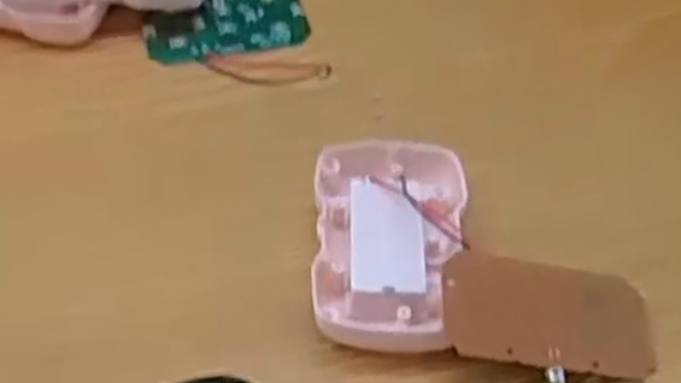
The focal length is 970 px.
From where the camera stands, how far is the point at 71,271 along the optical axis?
35.0cm

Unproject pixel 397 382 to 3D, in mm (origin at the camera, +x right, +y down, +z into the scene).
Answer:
(18, 62, 310)

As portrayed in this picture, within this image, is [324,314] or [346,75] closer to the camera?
[324,314]

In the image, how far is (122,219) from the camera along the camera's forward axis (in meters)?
0.37

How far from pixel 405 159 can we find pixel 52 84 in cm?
15.8

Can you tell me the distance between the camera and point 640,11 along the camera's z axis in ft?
1.58

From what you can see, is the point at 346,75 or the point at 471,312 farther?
the point at 346,75

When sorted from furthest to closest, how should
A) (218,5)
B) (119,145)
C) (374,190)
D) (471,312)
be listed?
(218,5), (119,145), (374,190), (471,312)

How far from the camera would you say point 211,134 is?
15.58 inches

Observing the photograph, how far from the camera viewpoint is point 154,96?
0.41m

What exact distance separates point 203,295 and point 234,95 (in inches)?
4.01

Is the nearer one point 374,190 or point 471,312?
point 471,312

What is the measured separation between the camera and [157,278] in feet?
1.15

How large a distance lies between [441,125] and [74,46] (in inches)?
6.56

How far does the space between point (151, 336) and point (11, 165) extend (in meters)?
0.10

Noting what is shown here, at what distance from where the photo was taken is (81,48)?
43.2 cm

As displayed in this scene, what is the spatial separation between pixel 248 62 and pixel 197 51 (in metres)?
0.03

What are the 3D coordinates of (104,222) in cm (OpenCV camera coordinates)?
(-9.0, 1.2, 36.5)

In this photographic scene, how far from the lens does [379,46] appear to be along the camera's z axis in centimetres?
44.5

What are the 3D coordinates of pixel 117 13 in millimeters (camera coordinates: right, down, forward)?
(-102, -81, 445)

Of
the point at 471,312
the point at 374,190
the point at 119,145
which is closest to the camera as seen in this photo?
the point at 471,312

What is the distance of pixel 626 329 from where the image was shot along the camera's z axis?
0.32 metres

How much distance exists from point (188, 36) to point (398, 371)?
19.7 cm
